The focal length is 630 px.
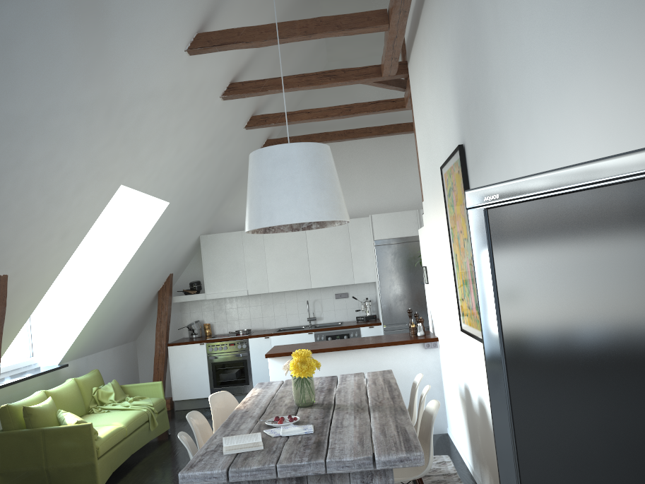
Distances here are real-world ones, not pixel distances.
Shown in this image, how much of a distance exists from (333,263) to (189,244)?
2.01 meters

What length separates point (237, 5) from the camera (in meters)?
5.27

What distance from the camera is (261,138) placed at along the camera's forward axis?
28.2 ft

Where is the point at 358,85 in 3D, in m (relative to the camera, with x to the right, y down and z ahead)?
(0.53, -2.32, 9.29)

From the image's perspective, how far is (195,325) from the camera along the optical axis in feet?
29.5

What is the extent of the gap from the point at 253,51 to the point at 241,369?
13.9ft

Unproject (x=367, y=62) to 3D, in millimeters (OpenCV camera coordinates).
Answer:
(660, -2664, 9298)

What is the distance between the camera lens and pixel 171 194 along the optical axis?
6.71m

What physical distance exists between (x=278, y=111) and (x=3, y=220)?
4975 mm

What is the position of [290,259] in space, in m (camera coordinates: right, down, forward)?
(-0.45, 0.25, 8.75)

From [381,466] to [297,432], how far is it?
2.23ft

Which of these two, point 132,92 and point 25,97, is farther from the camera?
point 132,92

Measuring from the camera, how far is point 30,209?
4309mm

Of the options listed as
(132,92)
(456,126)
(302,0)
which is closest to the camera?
(456,126)

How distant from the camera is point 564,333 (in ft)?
2.71

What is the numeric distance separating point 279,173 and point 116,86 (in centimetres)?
142

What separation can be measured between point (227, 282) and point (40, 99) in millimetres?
5330

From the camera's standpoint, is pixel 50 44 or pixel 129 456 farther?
pixel 129 456

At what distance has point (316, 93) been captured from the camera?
9.31 metres

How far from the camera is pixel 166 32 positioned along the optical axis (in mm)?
4489

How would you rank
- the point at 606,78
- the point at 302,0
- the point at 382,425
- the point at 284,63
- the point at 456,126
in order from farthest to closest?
the point at 284,63
the point at 302,0
the point at 456,126
the point at 382,425
the point at 606,78

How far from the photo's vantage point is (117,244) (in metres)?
6.84
